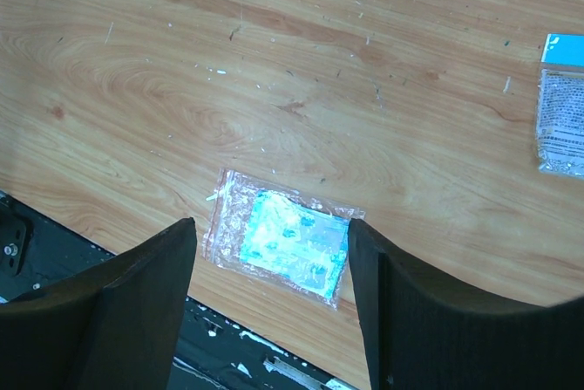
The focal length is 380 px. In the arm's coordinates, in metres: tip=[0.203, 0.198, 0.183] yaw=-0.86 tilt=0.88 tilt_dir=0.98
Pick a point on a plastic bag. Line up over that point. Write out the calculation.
Plastic bag: at (275, 237)
Going straight down, the gripper lands at: (342, 196)
Offset right in the picture: about -0.058 m
Offset up in the picture: about -0.036 m
Picture right, in the arm's axes = (cos(yaw), sin(yaw)) = (cos(-0.86), sin(-0.86)) = (0.652, -0.758)
Picture up, in the arm's axes = (-sin(yaw), cos(yaw)) = (0.758, 0.652)
Move = offset right * picture right + offset up * picture up = -0.058 * (0.652, -0.758) + (-0.036) * (0.758, 0.652) = (-0.065, 0.020) m
New position = tip + move = (0.203, 0.198) + (-0.065, 0.020) = (0.138, 0.218) m
Length of the move = sqrt((-0.065)^2 + 0.020^2) = 0.068 m
Already lined up (within 0.02 m)? 0.068 >= 0.02, so no
